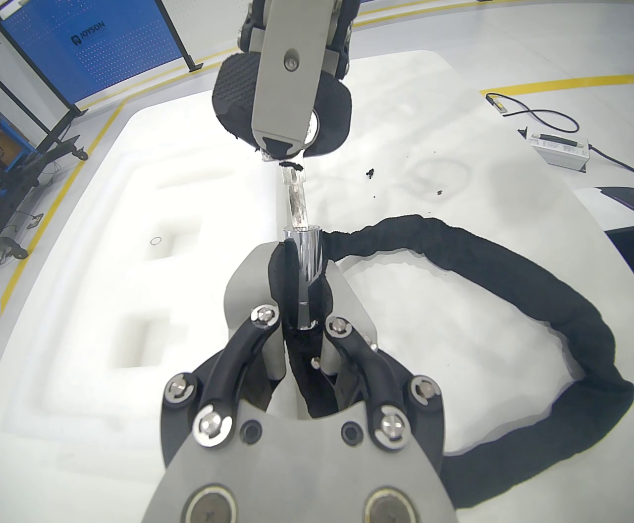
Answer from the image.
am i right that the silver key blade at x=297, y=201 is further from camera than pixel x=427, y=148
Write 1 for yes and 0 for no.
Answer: 0
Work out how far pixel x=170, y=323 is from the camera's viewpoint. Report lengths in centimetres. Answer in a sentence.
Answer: In this image, the depth of pixel x=170, y=323 is roughly 17.0 centimetres.
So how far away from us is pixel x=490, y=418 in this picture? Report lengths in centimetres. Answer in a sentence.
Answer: From the lens, pixel x=490, y=418 is about 13.6 centimetres away.
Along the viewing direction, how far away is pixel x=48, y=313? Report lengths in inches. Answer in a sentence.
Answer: Pixel x=48, y=313 sits 7.2 inches from the camera.
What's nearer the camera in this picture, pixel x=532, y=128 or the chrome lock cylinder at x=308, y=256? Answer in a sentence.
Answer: Comparing how far pixel x=532, y=128 and the chrome lock cylinder at x=308, y=256 are from the camera, the nearer is the chrome lock cylinder at x=308, y=256.
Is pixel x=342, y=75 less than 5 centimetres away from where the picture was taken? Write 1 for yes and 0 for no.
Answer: 0
